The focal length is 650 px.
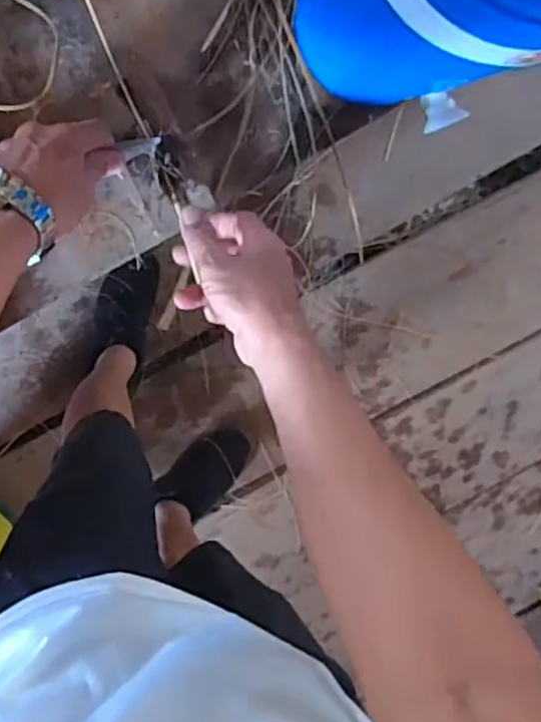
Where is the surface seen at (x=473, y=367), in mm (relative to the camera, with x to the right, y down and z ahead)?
(401, 6, 1386)

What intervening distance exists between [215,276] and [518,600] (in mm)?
1300

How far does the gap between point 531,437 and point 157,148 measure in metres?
1.16

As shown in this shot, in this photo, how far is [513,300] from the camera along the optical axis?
1372 mm

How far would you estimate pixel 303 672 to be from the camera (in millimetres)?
416

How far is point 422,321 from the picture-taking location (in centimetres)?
133.9

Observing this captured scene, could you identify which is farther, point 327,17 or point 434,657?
point 327,17

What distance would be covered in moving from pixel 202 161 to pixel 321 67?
127 mm

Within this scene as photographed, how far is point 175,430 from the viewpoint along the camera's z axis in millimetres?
1280

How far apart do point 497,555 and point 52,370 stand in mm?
1010

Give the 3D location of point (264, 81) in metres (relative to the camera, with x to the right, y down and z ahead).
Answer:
(-0.006, -0.241, 0.541)

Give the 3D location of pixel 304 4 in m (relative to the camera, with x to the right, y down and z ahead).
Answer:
(0.026, -0.293, 0.516)

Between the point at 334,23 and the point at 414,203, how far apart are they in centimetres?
83.5

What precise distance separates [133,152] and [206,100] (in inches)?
3.20

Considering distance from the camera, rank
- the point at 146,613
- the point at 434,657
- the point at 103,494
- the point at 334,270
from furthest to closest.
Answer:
the point at 334,270 → the point at 103,494 → the point at 146,613 → the point at 434,657

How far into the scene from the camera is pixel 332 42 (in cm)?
52.3

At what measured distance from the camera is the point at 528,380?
1.42 metres

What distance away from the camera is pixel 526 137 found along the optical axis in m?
1.31

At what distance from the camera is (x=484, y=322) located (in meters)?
1.36

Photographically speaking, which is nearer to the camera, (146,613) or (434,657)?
(434,657)

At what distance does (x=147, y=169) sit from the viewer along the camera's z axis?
0.51 metres

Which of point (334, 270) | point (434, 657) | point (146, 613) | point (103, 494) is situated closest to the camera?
point (434, 657)
